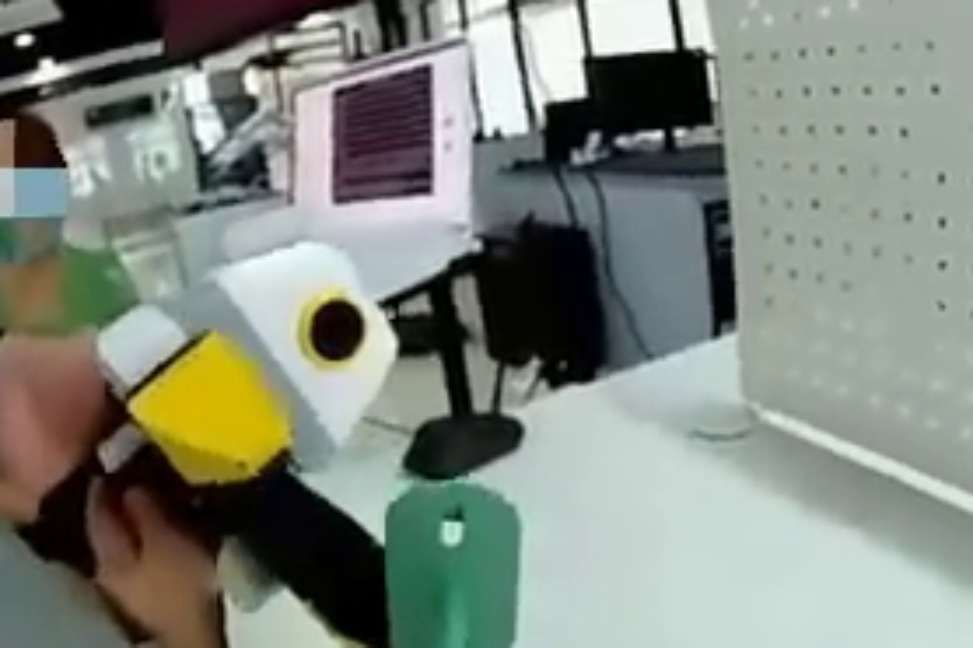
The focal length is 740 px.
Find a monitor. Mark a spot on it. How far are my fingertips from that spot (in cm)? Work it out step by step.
Where the fingertips would meet: pixel (513, 633), depth: about 12.8 cm
Monitor: pixel (383, 131), depth: about 89.4 cm
Ahead = object depth - fingertip depth = 89.4 - 12.8 = 76.6 cm
Right of the fingertips: about -9.7 cm
Down from the fingertips: about -30.3 cm
Straight-line distance = sqrt(ahead^2 + right^2 + down^2) = sqrt(76.6^2 + (-9.7)^2 + (-30.3)^2) = 82.9 cm
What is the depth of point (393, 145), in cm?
88.2
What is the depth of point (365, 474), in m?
0.586
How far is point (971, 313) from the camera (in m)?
0.355
